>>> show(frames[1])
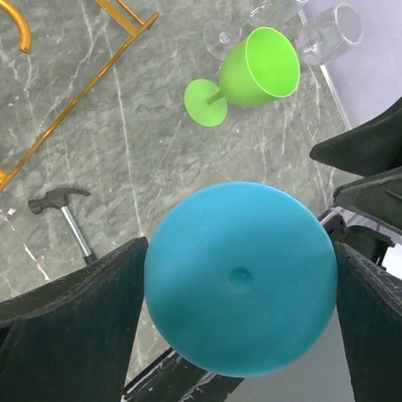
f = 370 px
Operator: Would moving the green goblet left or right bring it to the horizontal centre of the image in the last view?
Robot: left
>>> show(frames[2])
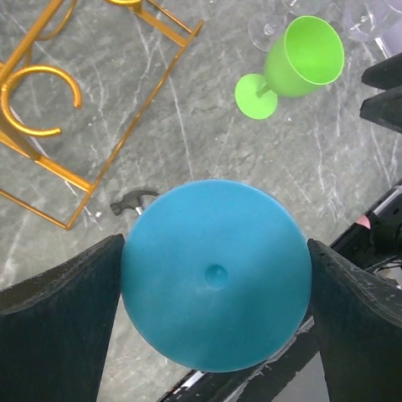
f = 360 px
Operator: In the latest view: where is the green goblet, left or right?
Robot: right
